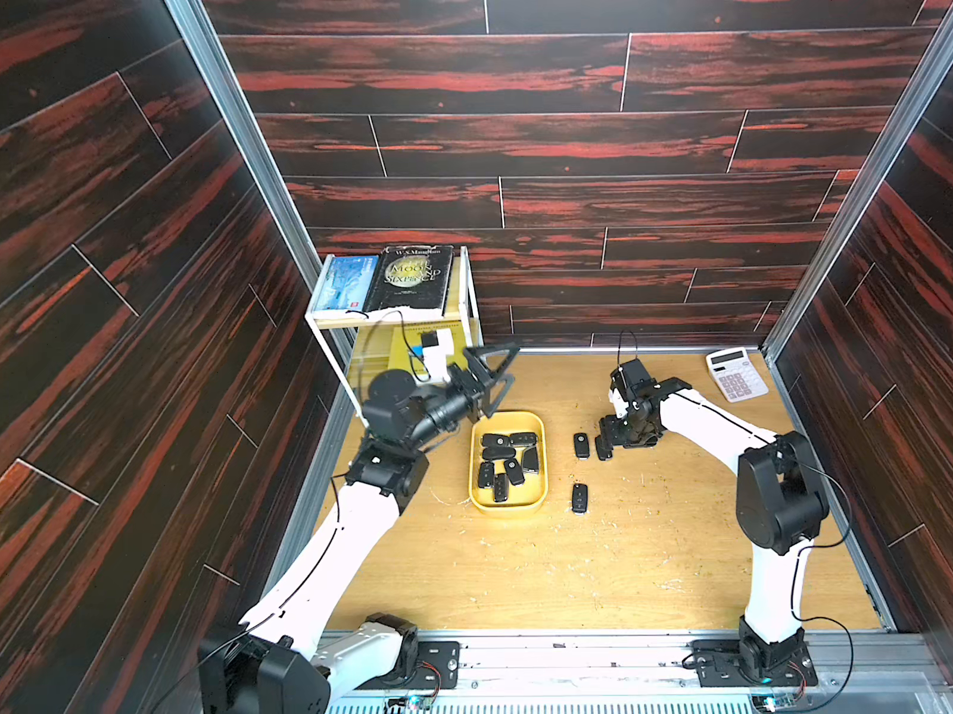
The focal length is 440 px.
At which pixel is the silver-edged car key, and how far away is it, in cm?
(500, 485), 95.4 cm
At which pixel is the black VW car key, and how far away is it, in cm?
(515, 476), 97.5 cm
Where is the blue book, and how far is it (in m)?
(347, 285), 0.871 m
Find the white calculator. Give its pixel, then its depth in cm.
(735, 370), 115.5 cm
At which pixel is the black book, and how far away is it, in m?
(405, 277), 0.879 m
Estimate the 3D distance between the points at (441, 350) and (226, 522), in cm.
51.8
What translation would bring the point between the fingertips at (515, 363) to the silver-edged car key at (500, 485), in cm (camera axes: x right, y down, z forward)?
-4.9, 24.5, 28.5
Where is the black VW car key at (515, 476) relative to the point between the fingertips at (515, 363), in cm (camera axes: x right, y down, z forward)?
-1.8, 23.1, 30.5
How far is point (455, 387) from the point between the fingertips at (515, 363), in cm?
10.6
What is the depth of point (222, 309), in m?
0.762
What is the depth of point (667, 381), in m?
0.744
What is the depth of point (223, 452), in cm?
76.7
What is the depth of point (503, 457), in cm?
100.1
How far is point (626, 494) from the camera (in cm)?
95.9
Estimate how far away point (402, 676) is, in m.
0.679
